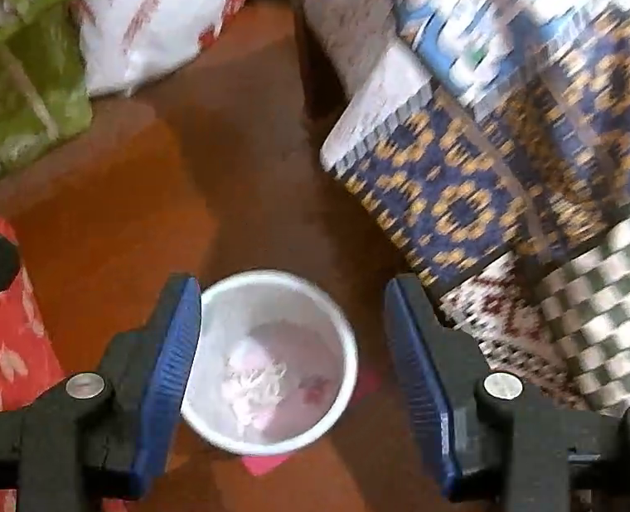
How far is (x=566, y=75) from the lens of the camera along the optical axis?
0.903ft

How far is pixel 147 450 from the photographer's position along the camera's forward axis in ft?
0.25

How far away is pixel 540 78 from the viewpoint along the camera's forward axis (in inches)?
11.23

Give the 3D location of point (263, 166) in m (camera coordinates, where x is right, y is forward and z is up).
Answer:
(-0.081, 0.784, 0.138)

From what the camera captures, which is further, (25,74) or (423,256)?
(25,74)

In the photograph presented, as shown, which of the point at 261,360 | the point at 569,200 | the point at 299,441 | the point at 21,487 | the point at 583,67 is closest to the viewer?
the point at 21,487

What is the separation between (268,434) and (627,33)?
58.2 cm

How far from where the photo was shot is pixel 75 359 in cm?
69.4

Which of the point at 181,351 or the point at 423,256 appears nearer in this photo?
the point at 181,351

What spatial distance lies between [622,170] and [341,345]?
317mm

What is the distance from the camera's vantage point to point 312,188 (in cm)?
76.7

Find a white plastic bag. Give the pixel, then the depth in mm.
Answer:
(153, 13), 748 mm

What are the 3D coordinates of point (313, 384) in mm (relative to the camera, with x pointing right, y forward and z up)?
(0, 644, -165)

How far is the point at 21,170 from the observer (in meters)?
0.81

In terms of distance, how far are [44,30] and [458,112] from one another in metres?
0.65

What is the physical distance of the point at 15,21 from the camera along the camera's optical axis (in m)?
0.49

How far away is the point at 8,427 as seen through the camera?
7.3 cm

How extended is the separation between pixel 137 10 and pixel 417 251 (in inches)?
25.54
